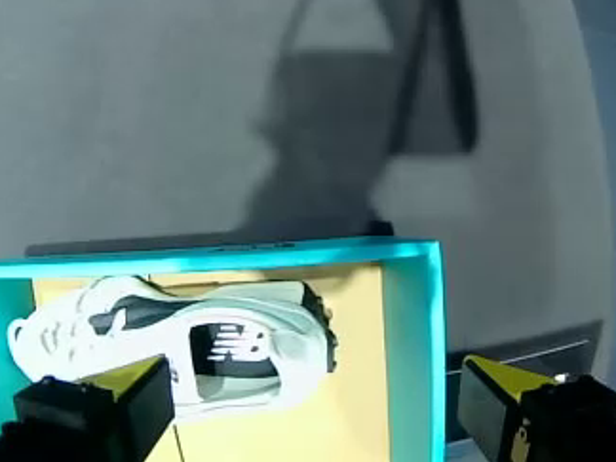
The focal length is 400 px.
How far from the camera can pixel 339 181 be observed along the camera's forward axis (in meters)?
0.355

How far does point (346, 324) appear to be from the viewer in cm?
35.3

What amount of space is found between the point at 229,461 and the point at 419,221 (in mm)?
301

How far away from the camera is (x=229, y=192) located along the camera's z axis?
35.3 cm

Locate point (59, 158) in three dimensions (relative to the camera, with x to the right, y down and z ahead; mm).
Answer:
(-253, -71, 349)

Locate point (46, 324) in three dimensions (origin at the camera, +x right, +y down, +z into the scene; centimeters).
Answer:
(-22.7, 8.1, 28.9)

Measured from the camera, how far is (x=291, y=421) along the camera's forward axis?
0.353 metres

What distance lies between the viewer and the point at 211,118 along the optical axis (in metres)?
0.352

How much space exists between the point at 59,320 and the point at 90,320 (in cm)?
3.8

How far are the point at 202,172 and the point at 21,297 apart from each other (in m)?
0.229

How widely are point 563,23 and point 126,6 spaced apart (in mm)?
495

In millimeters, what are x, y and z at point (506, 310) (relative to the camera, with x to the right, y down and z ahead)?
(196, 81, 361)

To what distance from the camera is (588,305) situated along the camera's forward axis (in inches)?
14.34

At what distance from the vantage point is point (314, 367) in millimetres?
264

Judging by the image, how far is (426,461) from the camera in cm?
23.5

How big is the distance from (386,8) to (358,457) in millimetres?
449

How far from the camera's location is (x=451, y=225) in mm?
358

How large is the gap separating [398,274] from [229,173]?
0.562ft
